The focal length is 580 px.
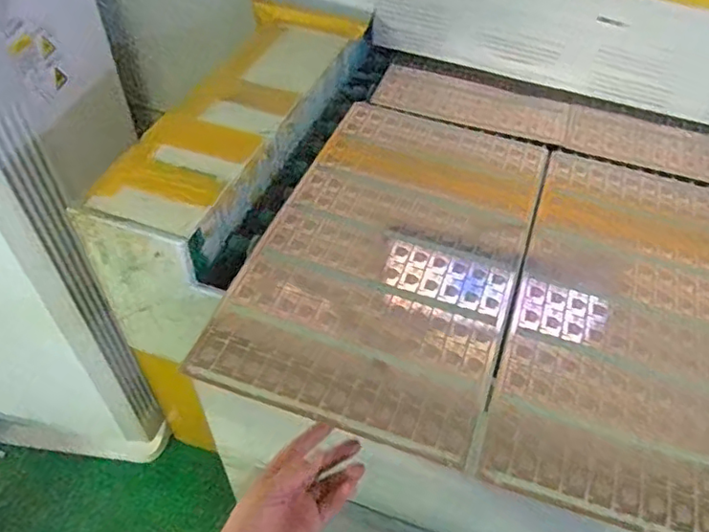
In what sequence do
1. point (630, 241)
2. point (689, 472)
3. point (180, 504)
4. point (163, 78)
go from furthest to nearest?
point (180, 504)
point (163, 78)
point (630, 241)
point (689, 472)

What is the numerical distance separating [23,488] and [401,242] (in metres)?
1.305

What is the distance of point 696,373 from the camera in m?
0.611

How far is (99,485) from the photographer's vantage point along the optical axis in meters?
1.556

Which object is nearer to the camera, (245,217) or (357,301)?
(357,301)

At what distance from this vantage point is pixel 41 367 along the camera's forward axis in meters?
1.481

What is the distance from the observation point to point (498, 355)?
621mm

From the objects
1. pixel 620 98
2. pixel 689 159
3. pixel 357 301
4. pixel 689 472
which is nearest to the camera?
pixel 689 472

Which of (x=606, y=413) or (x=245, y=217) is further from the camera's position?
(x=245, y=217)

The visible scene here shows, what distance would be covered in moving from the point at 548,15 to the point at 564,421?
0.700 metres

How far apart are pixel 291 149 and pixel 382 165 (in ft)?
0.459

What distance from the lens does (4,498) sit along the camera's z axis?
4.796 ft

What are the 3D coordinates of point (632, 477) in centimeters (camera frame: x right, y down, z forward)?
(26.7, 20.3, 53.8)

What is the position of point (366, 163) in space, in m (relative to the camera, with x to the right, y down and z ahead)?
(0.019, -0.147, 0.841)

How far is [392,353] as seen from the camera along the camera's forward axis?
24.41 inches

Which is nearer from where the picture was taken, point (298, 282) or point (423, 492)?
point (298, 282)

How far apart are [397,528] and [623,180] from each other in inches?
26.67

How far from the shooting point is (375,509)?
1.001m

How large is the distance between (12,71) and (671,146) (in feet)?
3.302

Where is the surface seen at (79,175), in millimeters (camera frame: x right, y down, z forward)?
(-507, -167, 1115)

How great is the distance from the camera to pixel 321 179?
80.2 centimetres

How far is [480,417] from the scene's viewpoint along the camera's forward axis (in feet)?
1.882

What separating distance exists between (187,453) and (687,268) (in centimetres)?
137.1
